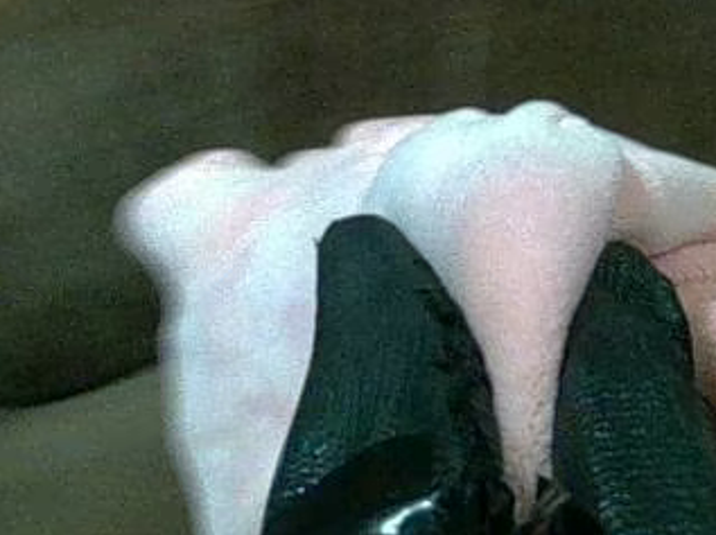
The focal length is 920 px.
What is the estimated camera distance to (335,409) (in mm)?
65

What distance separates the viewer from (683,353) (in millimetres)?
68

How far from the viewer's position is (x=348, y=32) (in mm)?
645

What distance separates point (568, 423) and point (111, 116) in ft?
2.250

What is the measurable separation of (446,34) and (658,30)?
15.2 centimetres

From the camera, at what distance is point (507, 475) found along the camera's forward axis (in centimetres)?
6.3

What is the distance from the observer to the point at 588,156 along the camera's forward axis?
0.260 feet

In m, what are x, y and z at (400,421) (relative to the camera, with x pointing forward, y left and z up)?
(0.062, -0.003, -0.010)

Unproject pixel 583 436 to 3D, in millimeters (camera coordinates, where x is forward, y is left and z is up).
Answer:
(62, -15, -11)

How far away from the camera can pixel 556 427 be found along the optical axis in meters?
0.064

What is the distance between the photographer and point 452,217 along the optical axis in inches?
2.97

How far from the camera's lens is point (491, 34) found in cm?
58.1

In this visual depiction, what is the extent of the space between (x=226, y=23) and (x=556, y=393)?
2.176 feet

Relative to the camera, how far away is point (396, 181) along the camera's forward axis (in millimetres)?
88

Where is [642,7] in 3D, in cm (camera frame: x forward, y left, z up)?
(50.9, -16.3, 14.9)
